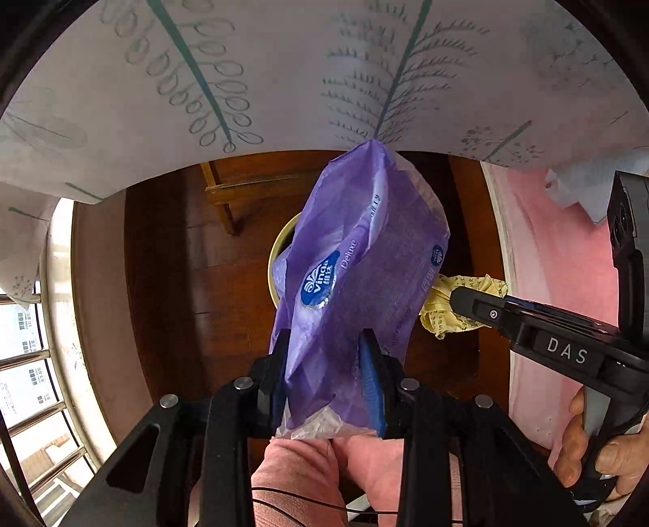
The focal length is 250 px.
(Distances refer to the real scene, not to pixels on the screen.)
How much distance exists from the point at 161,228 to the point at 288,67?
724mm

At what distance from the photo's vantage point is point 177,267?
624 millimetres

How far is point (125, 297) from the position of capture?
516 mm

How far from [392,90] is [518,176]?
0.38 meters

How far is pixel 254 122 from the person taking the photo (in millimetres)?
109

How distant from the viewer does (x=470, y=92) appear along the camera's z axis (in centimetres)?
8.2

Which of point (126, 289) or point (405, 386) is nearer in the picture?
point (405, 386)

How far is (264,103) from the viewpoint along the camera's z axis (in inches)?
3.73

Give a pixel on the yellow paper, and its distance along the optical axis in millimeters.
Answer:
(446, 310), 157 millimeters

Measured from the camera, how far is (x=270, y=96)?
0.09 metres

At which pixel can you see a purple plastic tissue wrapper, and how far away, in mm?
[357,263], 91 mm

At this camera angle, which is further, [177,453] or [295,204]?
[295,204]

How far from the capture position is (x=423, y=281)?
13.0cm

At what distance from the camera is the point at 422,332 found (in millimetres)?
669

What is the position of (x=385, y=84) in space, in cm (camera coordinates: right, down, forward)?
(2.8, -8.6, 8.6)

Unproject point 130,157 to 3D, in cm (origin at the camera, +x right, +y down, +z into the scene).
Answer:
(-11.6, -7.0, 10.4)

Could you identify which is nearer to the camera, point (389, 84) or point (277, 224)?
point (389, 84)

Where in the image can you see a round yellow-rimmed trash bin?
[278,251]

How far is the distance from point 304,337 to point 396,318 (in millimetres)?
57

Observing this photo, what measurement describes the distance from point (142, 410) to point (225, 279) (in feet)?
1.49
